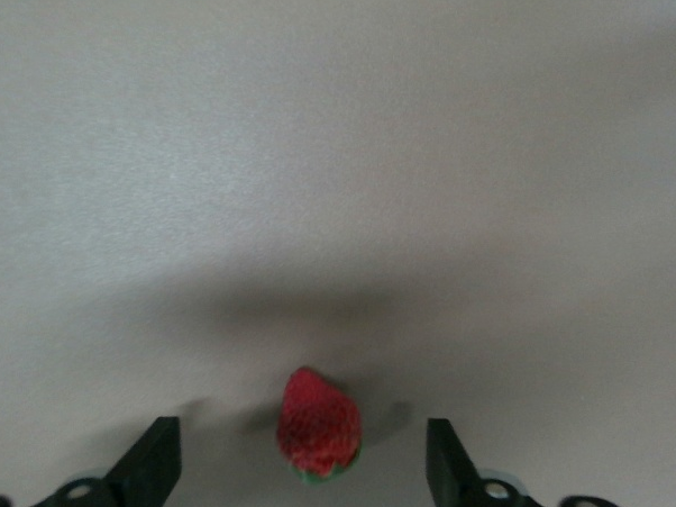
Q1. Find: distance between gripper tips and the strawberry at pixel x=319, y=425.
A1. 1.7 cm

